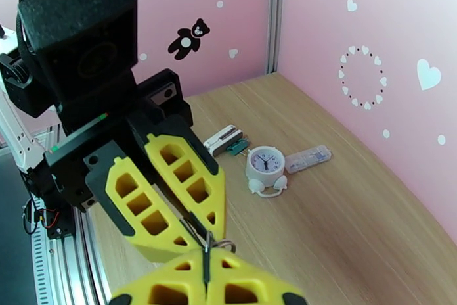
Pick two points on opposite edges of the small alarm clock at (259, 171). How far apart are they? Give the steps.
True span ≈ 8.1 cm
Endpoints: (245, 171), (283, 171)
Span in pixels = 283 − 245 = 38 px
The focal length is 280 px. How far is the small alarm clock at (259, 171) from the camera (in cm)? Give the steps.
Depth = focal length × true span / span in pixels = 280 × 8.1 / 38 = 59.7 cm
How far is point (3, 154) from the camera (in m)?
0.68
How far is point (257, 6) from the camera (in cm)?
87.0
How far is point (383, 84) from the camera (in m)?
0.57
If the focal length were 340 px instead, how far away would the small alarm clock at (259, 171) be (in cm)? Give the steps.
Depth = focal length × true span / span in pixels = 340 × 8.1 / 38 = 72.5 cm
